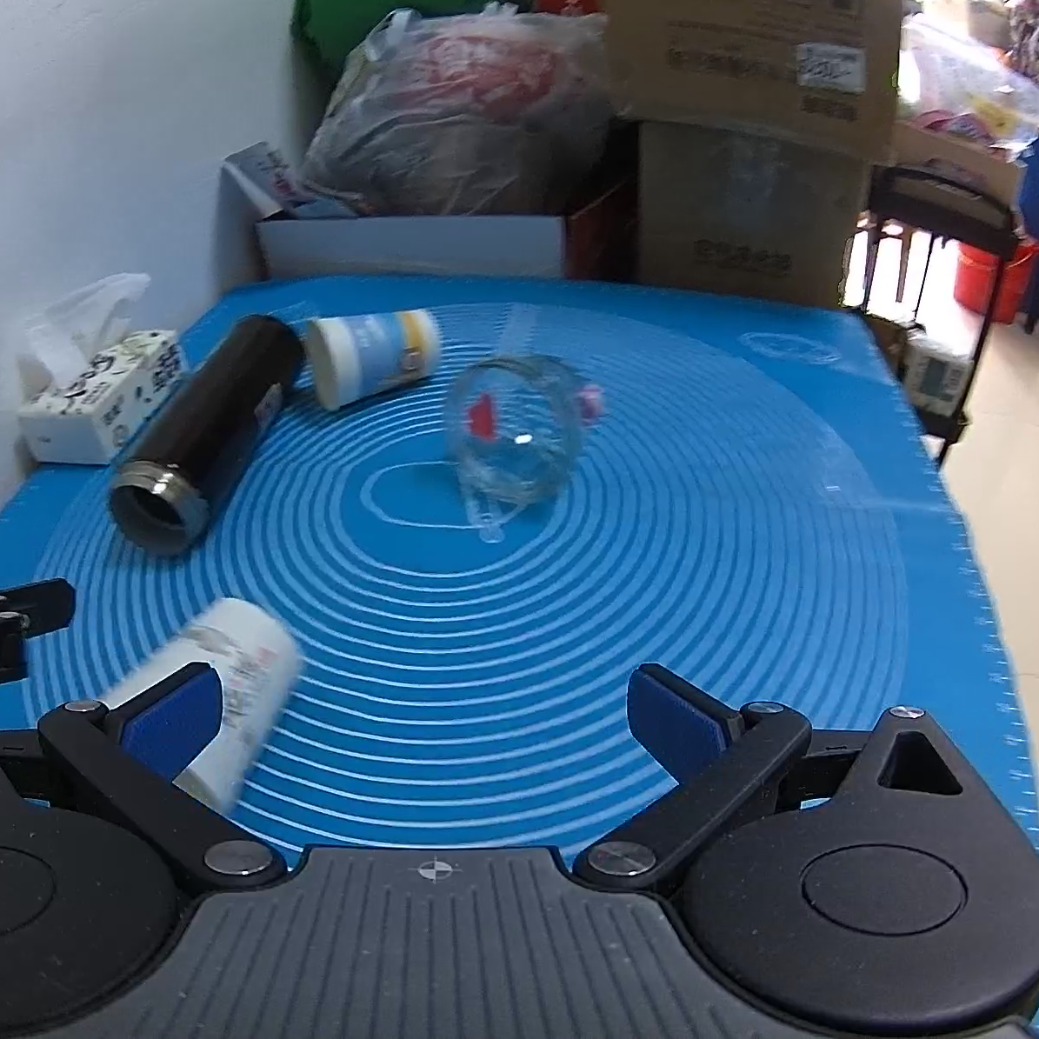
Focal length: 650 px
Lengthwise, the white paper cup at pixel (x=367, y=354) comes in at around 95 mm.
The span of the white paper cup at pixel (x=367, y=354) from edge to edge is 57 mm.
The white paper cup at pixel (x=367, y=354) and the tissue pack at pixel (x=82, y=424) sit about 222 mm from each other.
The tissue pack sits 432 mm from the camera.
